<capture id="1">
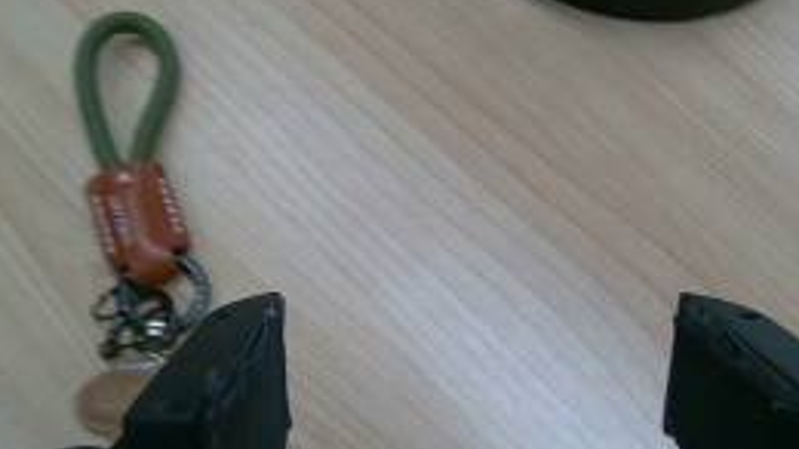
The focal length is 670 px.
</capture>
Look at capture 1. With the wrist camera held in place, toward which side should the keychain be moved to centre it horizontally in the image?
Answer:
Right
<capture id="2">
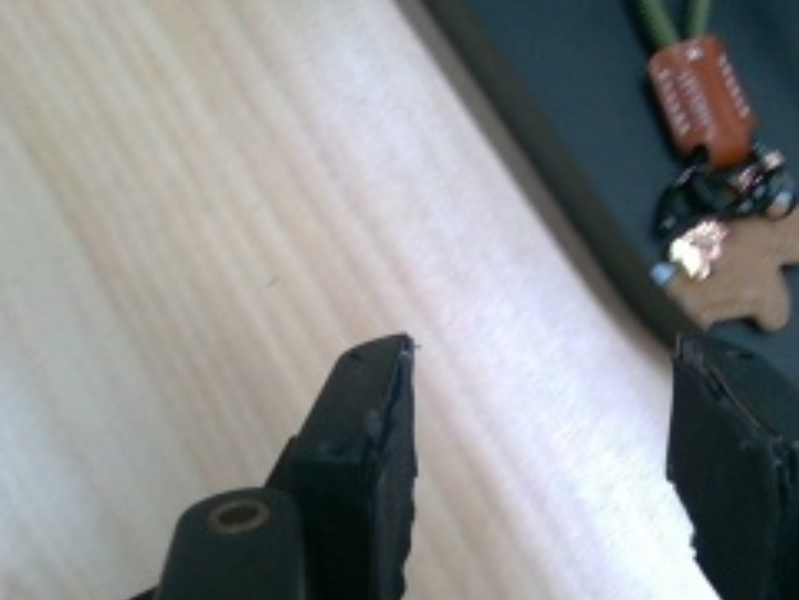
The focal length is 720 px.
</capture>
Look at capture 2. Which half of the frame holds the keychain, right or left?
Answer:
Right
